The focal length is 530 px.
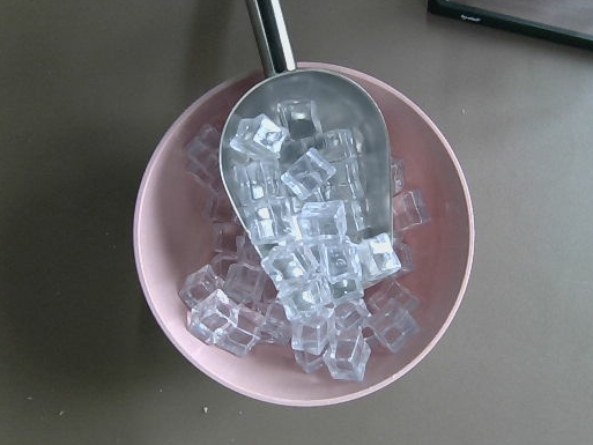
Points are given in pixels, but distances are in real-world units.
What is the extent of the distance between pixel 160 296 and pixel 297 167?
0.105 metres

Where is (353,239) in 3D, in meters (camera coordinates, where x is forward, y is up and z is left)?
(0.310, -0.010, -0.033)

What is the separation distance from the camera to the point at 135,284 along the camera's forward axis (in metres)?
0.377

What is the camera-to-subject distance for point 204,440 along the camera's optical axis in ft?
1.242

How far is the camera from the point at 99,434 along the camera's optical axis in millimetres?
369

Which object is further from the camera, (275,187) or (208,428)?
(208,428)

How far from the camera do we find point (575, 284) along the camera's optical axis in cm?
42.0

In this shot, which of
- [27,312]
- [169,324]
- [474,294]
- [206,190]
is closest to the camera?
[169,324]

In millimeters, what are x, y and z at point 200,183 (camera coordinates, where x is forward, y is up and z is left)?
(337, 25, 60)

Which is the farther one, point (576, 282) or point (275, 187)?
point (576, 282)

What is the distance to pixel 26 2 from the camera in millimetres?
374

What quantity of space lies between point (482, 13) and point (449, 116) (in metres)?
0.082

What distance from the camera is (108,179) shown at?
0.377 meters

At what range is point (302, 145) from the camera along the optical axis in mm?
304

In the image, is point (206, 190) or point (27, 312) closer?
point (206, 190)

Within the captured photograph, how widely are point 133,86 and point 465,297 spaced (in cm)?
29.1

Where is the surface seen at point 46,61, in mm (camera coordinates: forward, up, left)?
(375, 110, 172)

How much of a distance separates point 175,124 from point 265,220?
75 mm

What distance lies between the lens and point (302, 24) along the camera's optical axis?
1.311 feet

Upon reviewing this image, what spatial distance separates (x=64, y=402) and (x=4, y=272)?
98 millimetres

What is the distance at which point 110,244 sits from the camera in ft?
1.232

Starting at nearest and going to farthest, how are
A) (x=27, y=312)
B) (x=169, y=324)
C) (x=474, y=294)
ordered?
(x=169, y=324) < (x=27, y=312) < (x=474, y=294)

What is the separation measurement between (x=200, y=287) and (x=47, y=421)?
154 mm
